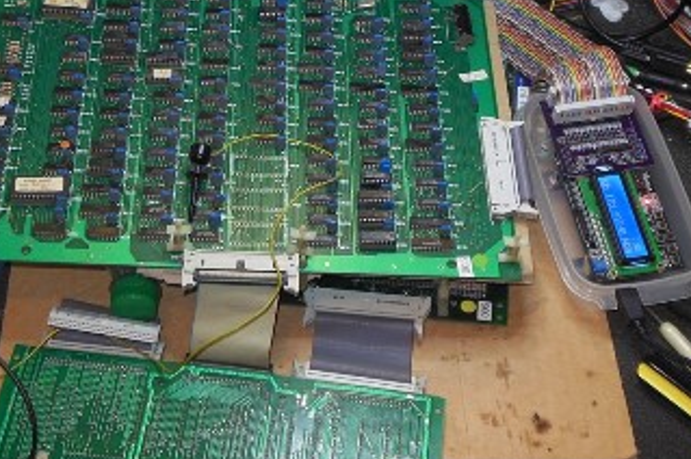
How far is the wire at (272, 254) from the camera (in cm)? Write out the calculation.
Edges: (240, 136), (201, 357)
Real size ≈ 13.6 cm
Apparent size = sqrt((240 - 201)^2 + (357 - 136)^2) = 224 px
Focal length ≈ 920 px
Depth = focal length * real size / apparent size = 920 * 13.6 / 224 = 55.9 cm
